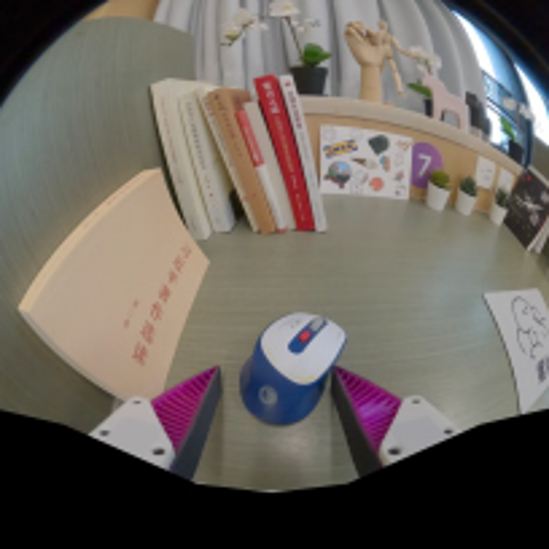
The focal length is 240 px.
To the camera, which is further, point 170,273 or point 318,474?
point 170,273

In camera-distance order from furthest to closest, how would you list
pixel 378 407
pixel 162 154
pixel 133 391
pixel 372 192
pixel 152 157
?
pixel 372 192 → pixel 162 154 → pixel 152 157 → pixel 133 391 → pixel 378 407

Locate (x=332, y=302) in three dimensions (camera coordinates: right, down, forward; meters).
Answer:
(0.065, 0.032, 0.259)

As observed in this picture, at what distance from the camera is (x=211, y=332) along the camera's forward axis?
0.238m

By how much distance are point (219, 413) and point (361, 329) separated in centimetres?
16.2

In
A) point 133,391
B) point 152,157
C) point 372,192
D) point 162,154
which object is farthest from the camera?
point 372,192

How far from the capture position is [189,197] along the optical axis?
1.033ft

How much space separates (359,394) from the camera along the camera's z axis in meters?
0.111

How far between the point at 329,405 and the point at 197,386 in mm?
115

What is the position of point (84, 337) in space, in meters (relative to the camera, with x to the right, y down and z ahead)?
(-0.134, 0.044, 0.120)

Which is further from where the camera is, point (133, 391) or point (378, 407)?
point (133, 391)

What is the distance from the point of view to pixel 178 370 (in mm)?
205

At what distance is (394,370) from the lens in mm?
191

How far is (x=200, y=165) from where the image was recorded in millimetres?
298

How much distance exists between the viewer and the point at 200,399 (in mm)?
107

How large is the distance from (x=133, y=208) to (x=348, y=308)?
24.7 cm

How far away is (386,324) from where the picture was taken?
0.231 m

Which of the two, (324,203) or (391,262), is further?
(324,203)

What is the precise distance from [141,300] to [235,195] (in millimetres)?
251

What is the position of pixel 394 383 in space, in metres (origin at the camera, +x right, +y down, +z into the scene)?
(0.112, 0.100, 0.181)

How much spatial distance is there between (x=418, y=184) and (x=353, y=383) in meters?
0.515

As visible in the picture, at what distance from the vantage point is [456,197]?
0.441m

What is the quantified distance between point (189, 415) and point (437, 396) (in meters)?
0.214
